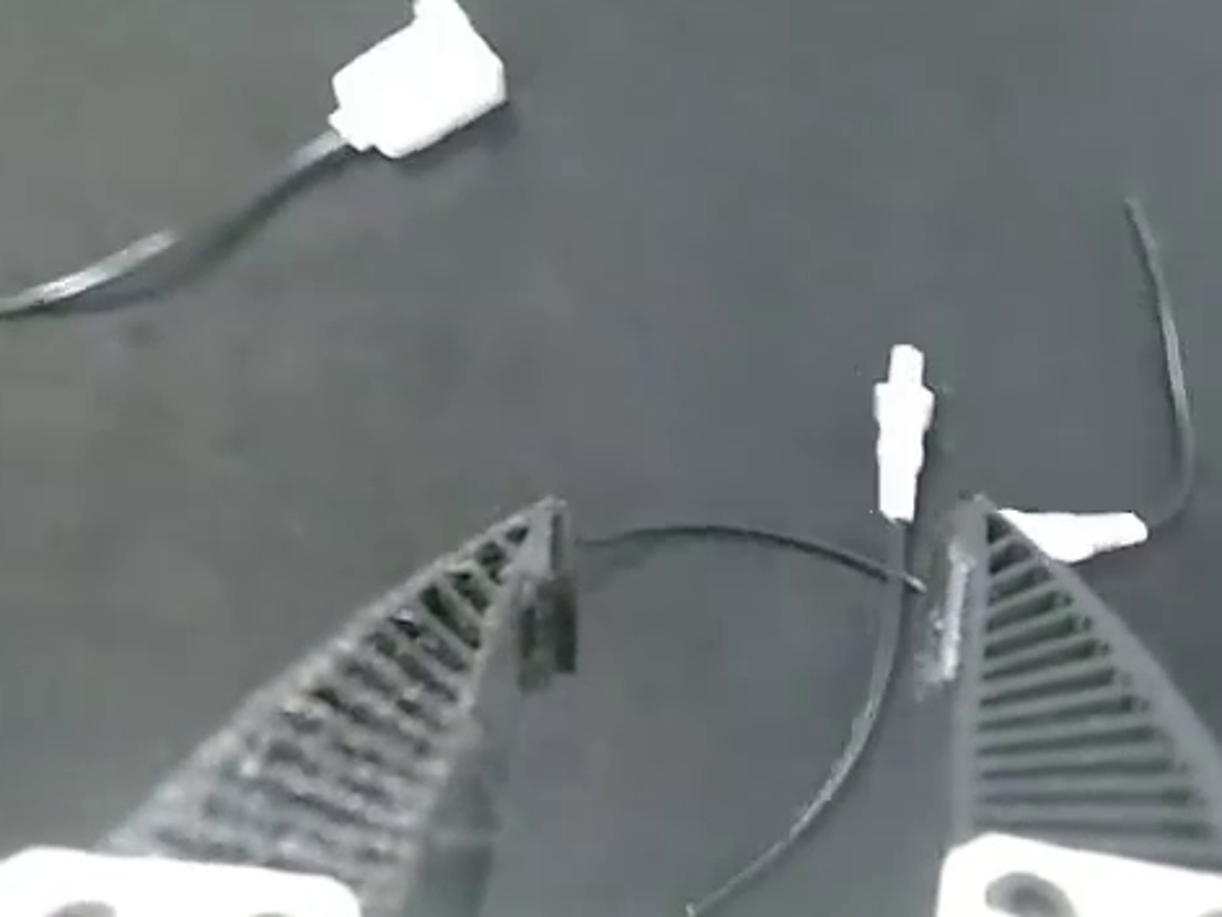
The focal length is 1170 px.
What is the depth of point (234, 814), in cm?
8.6
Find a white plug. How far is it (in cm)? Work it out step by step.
Position in the image: (433, 79)
Edges: (329, 119), (471, 23)
Span in the image = sqrt((471 - 329)^2 + (119 - 23)^2) = 171 px
Real span: about 5.9 cm
Distance from the camera = focal length * real span / span in the image = 1170 * 5.9 / 171 = 40.4 cm
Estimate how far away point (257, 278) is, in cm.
37.6
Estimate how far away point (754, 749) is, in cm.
33.1
